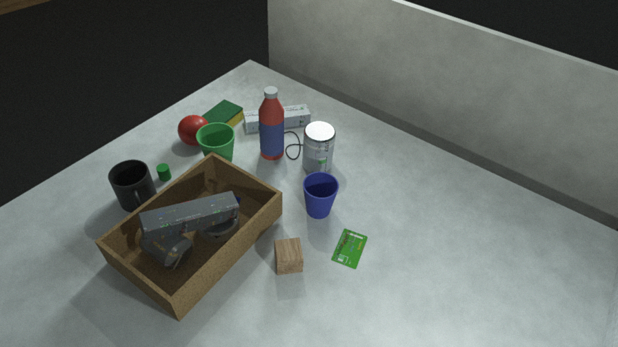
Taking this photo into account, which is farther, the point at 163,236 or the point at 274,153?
the point at 274,153

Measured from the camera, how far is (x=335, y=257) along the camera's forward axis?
805 mm

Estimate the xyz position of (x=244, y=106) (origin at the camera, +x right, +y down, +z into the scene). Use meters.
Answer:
(-0.185, -0.193, 1.132)

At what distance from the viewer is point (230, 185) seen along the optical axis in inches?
36.24

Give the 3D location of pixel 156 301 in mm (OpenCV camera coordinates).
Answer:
(-274, 232, 711)

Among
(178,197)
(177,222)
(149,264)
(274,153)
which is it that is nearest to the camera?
(177,222)

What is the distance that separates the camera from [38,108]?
2284mm

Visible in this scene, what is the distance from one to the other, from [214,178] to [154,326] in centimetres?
35.5

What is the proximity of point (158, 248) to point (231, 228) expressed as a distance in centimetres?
14.3

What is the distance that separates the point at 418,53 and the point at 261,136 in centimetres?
48.0

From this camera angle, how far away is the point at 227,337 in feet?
2.249

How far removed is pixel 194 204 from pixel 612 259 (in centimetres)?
87.5

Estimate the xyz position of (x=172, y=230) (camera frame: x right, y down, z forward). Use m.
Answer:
(-0.252, 0.105, 0.726)

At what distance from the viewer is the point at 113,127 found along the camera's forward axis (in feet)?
7.230

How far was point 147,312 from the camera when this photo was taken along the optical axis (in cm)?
70.9

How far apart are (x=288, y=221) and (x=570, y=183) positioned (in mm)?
732

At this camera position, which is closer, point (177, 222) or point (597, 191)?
point (177, 222)

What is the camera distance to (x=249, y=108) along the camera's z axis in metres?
1.127

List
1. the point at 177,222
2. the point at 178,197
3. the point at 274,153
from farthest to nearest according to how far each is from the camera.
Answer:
the point at 274,153 > the point at 178,197 > the point at 177,222

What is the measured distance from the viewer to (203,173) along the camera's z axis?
0.888m

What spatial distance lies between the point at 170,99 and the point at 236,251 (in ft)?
6.176

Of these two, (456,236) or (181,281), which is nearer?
(181,281)

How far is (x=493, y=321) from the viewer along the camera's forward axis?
0.731 meters
